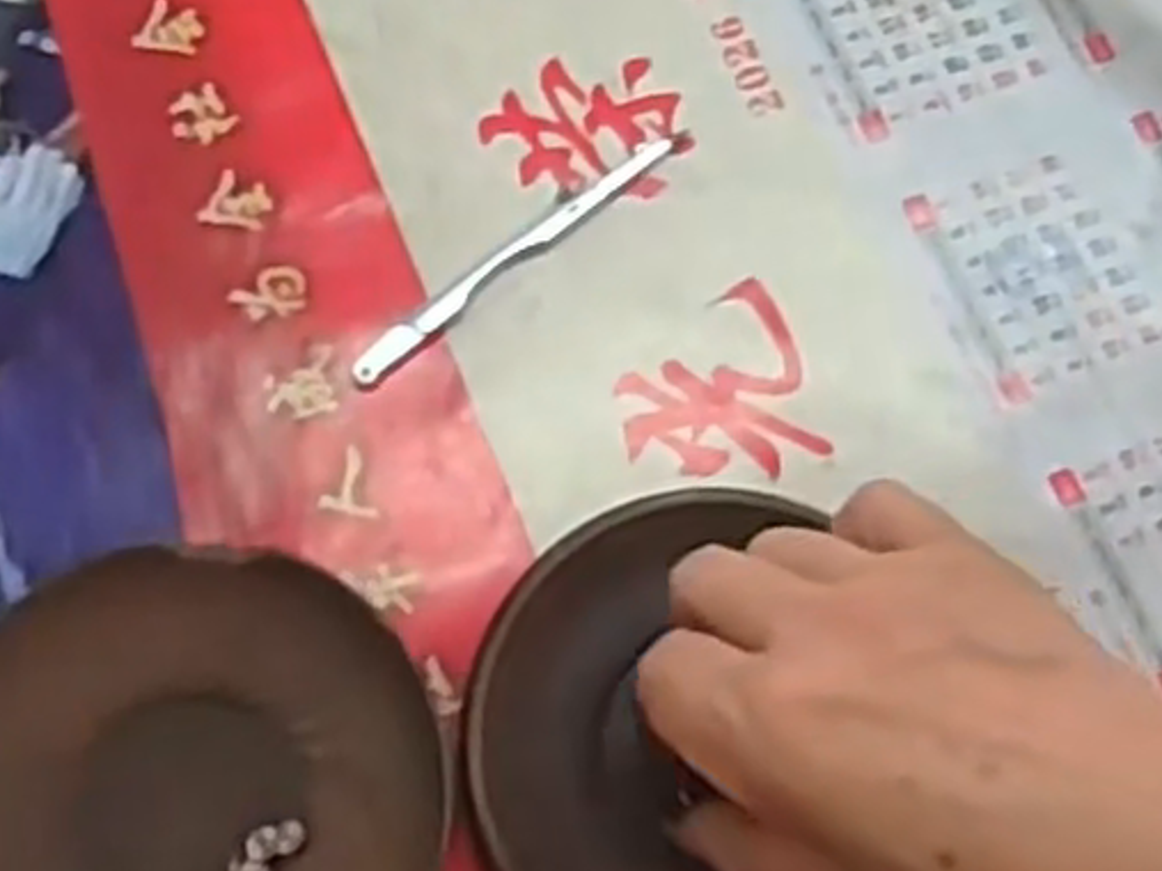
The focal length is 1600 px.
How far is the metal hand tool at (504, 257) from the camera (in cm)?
41.1
